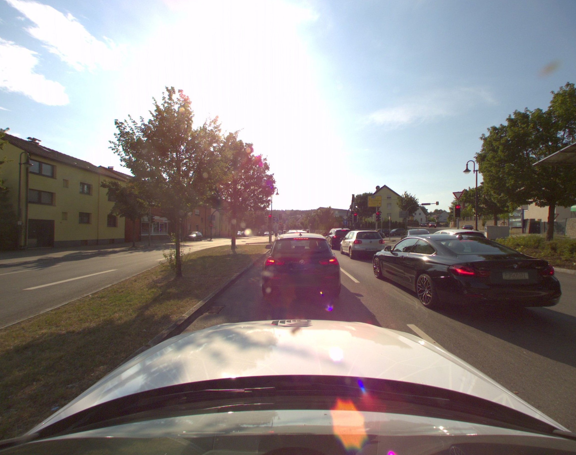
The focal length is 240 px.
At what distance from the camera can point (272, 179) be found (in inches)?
660

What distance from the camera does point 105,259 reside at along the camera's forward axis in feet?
44.2

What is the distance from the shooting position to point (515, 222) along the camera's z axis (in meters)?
38.2

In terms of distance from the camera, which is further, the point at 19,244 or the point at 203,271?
the point at 19,244

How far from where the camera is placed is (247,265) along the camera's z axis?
9.54 metres

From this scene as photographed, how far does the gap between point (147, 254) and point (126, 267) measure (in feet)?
22.5

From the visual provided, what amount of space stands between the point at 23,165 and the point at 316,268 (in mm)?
23225

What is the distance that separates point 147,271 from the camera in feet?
27.8

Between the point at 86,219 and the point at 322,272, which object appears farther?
the point at 86,219

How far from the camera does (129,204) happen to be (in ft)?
70.1

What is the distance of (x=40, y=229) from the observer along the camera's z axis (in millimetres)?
18890

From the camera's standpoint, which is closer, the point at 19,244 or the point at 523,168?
the point at 523,168

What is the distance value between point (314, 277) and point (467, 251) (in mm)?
2869

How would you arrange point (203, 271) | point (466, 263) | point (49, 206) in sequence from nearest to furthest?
point (466, 263) < point (203, 271) < point (49, 206)

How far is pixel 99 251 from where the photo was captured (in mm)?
19197

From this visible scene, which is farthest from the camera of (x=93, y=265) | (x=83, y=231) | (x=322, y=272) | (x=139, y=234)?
(x=139, y=234)

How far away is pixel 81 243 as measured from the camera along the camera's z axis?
22530mm

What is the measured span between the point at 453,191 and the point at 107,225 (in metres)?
34.7

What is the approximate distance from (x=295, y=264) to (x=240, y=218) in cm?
5952

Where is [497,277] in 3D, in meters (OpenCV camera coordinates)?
(3.33, 0.78, 3.86)

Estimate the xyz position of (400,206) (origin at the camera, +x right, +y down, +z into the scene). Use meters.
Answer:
(26.89, -4.99, 58.25)

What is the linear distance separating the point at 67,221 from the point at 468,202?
124 ft

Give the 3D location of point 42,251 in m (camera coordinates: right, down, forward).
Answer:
(-17.75, 1.72, 17.50)
